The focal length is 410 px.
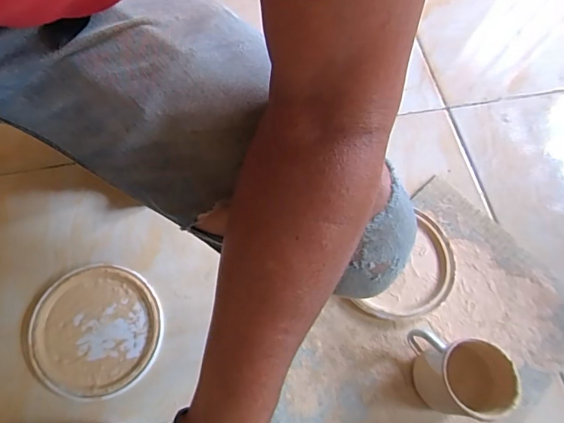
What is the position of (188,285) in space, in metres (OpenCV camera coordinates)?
(-0.138, 0.109, 0.577)

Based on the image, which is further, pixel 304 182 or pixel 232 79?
pixel 232 79

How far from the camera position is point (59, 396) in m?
0.50

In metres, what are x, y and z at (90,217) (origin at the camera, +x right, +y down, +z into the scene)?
(-0.293, 0.010, 0.589)

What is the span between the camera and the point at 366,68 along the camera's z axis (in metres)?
0.23

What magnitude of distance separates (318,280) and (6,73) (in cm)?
29.1

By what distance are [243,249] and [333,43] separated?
0.461 ft

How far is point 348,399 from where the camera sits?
55.0 centimetres

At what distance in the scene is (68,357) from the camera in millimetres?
513

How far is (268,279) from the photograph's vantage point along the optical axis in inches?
10.36

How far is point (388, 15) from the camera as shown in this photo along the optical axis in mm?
209

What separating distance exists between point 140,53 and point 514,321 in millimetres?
605

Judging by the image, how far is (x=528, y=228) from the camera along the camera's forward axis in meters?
0.69

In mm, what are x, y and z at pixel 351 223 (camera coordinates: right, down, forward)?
(42, 8, 261)

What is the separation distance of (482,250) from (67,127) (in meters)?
0.59

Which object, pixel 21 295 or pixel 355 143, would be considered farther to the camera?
pixel 21 295

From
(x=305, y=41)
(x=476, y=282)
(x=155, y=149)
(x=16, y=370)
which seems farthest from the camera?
(x=476, y=282)

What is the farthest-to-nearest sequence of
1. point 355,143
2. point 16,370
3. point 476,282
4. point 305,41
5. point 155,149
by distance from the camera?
point 476,282 > point 16,370 > point 155,149 > point 355,143 > point 305,41

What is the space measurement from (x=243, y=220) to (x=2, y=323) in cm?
45.4

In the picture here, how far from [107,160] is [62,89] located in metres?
0.07

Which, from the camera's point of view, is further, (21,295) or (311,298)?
(21,295)

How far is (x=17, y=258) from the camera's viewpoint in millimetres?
548

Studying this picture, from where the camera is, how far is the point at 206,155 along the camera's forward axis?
31.8cm
